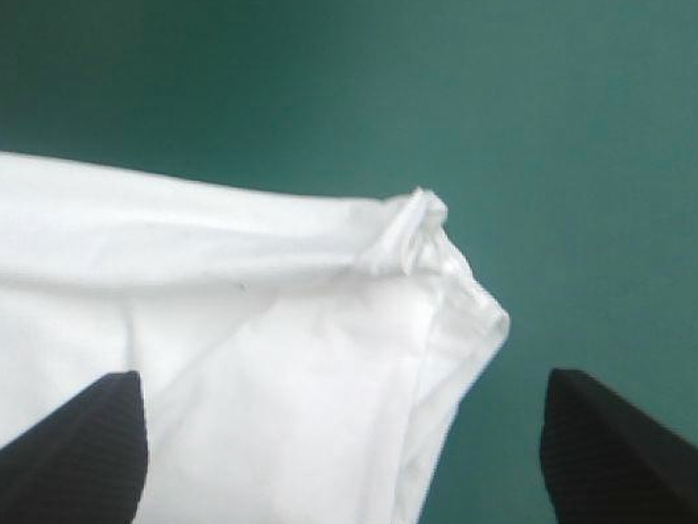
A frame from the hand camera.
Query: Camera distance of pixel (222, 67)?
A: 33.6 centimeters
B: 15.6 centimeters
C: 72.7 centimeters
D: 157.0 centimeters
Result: A
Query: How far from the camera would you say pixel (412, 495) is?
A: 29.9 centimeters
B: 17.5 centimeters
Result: A
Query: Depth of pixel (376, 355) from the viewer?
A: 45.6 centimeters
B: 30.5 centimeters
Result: B
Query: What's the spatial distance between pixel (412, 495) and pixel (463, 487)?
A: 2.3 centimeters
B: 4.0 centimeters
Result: A
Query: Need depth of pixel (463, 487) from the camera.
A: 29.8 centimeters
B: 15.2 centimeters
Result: A
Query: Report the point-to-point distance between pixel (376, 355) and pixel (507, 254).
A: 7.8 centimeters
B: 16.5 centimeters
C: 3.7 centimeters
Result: A
